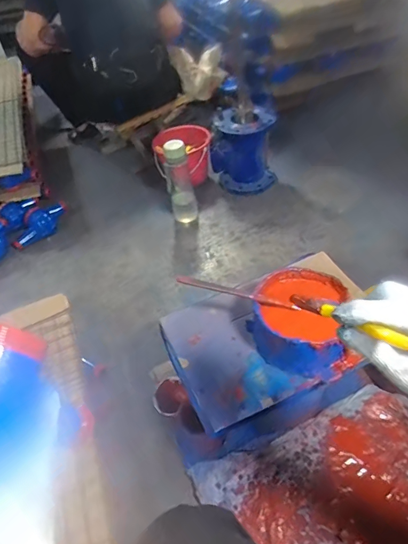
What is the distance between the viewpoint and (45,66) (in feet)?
5.122

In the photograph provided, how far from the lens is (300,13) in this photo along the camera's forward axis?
1.335m

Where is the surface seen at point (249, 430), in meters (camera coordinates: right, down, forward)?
(0.093, 0.327, 0.852)

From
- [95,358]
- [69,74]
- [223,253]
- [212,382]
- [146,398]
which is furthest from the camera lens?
[69,74]

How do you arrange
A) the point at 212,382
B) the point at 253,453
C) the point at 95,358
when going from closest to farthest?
1. the point at 212,382
2. the point at 253,453
3. the point at 95,358

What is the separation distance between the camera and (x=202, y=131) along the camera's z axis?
1.464 m

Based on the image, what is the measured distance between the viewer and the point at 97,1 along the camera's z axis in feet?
4.132

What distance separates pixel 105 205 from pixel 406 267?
1.145 meters

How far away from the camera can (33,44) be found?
1.337m

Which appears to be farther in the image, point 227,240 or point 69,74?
point 69,74

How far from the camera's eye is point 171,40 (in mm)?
1528

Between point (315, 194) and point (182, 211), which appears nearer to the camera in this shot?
point (182, 211)

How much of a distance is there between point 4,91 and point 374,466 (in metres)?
1.963

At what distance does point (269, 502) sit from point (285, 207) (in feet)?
2.928

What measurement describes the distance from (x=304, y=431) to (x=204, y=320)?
0.309 metres

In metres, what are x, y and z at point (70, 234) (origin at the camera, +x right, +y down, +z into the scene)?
(-0.451, -0.127, 1.389)

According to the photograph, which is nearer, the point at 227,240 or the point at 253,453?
the point at 253,453

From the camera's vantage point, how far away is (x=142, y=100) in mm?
1473

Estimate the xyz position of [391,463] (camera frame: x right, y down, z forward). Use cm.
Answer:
(35.2, 35.8, 77.3)

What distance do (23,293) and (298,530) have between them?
956 mm

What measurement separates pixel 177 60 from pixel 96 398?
131.0 cm

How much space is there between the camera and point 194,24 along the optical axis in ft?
5.948

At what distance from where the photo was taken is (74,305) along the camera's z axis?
3.904 ft
